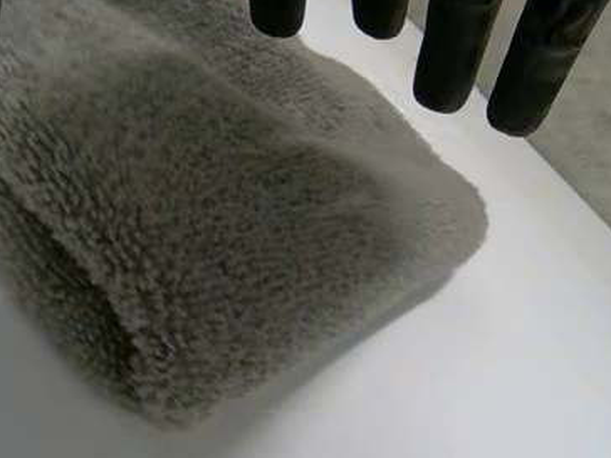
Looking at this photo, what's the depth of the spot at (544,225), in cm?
52.2 cm.

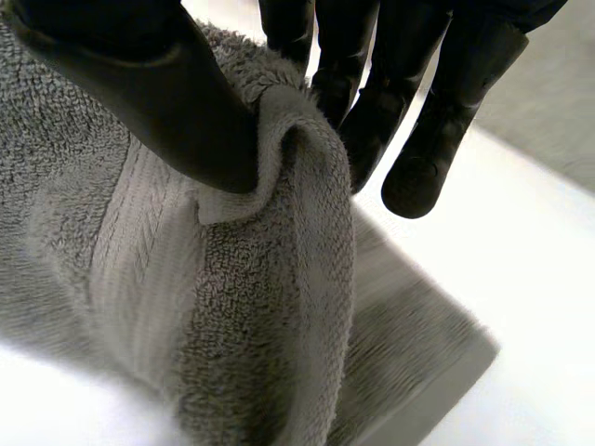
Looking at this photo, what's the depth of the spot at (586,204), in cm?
49.1 cm.

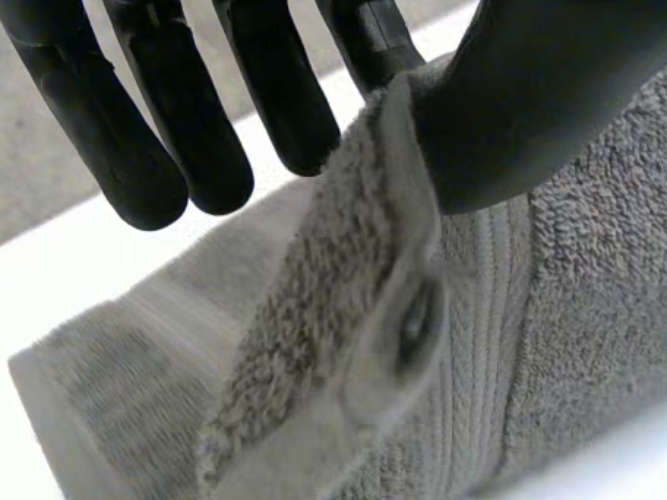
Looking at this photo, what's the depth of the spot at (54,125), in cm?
57.7 cm.

